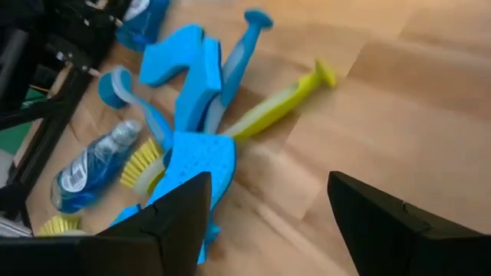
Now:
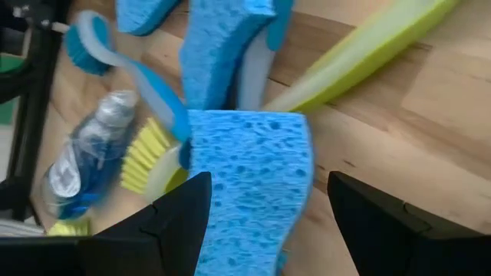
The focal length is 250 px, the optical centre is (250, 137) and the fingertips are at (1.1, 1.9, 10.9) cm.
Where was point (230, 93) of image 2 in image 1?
[199, 128]
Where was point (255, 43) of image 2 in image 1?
[214, 101]
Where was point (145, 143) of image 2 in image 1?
[142, 154]
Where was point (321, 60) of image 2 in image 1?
[246, 113]
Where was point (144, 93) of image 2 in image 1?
[148, 122]
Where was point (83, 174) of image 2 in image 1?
[90, 175]
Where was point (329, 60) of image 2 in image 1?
[249, 113]
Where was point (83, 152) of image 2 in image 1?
[95, 158]
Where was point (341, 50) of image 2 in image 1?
[255, 108]
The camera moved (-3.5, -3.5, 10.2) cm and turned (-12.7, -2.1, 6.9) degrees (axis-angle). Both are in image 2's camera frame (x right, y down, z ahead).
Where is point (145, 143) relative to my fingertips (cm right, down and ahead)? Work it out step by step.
In image 1: (142, 154)
Lens distortion: small
Without the rotation = (142, 154) rotated by (12.7, 2.1, -6.9) degrees = (152, 111)
Parallax in y = 111 - 143 = -32 px
Pixels from centre = 111 - 137 = -26 px
Depth = (focal length * move down - pixels from centre * move ahead) / parallax = (250 * (-3.5) - (-26) * 10.2) / (-32) = (-875 - (-265.2)) / (-32) = -609.8 / (-32) = 19.1 cm
Right of the camera = (x - centre x) * depth / focal length = (145 - 250) * 19.1 / 250 = -8.0 cm
Down from the camera = (y - centre y) * depth / focal length = (143 - 137) * 19.1 / 250 = 0.5 cm
From the fingertips = (right, down, depth) - fingertips = (-8.0, 0.5, 19.1) - (1.1, 1.9, 10.9) = (-9.1, -1.4, 8.2) cm
If I closed now, would that point be between the fingertips? no
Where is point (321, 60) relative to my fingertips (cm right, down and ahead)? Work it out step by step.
In image 1: (246, 113)
Lens distortion: small
Without the rotation = (246, 113) rotated by (12.7, 2.1, -6.9) degrees = (249, 55)
Parallax in x = 249 - 321 = -72 px
Pixels from centre = 249 - 250 = -1 px
Depth = (focal length * move right - pixels from centre * move ahead) / parallax = (250 * (-3.5) - (-1) * 10.2) / (-72) = (-875 - (-10.2)) / (-72) = -864.8 / (-72) = 12.0 cm
Right of the camera = (x - centre x) * depth / focal length = (321 - 250) * 12.0 / 250 = 3.4 cm
Down from the camera = (y - centre y) * depth / focal length = (60 - 137) * 12.0 / 250 = -3.7 cm
From the fingertips = (right, down, depth) - fingertips = (3.4, -3.7, 12.0) - (1.1, 1.9, 10.9) = (2.3, -5.6, 1.1) cm
If I closed now, would that point be between the fingertips? no
